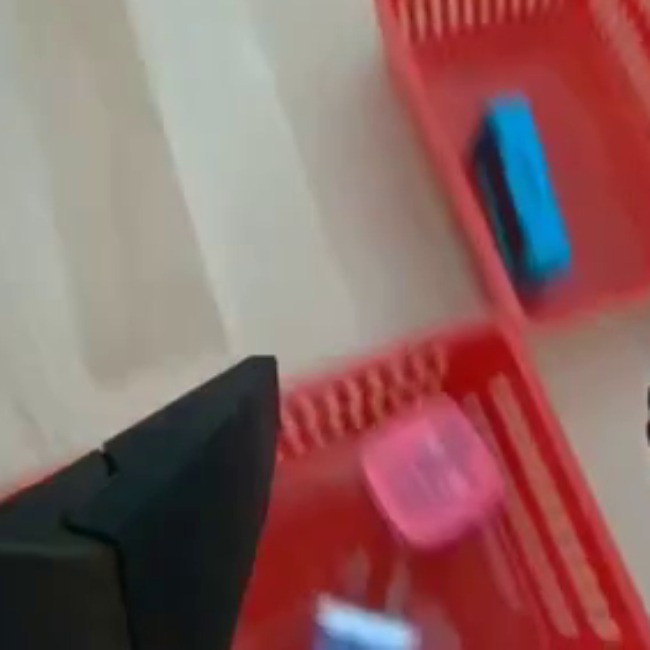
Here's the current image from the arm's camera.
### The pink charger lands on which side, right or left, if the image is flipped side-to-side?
left

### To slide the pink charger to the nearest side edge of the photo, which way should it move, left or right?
right

